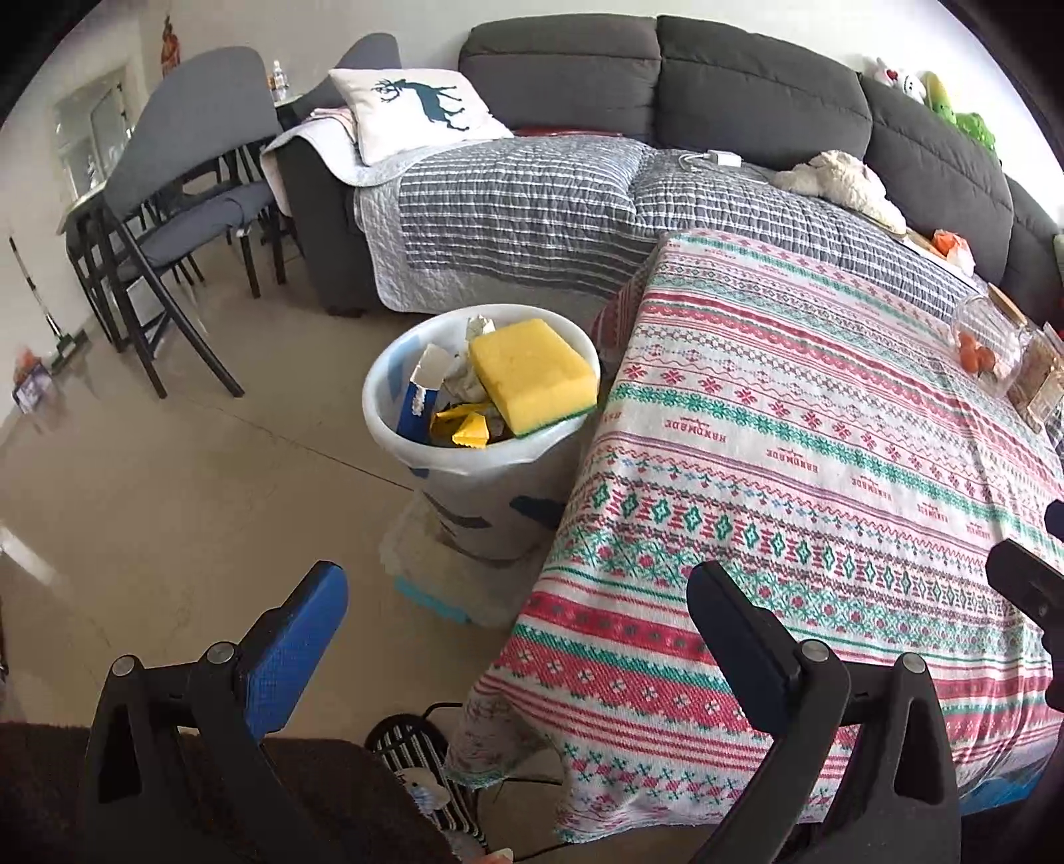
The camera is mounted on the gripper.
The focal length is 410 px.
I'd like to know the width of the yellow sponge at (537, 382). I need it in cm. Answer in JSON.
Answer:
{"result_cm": 6.6}
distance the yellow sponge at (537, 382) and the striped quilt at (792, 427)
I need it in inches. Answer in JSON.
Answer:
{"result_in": 7.3}
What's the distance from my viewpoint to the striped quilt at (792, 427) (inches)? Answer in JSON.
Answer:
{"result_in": 9.7}
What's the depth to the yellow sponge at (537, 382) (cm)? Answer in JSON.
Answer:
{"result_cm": 24.9}
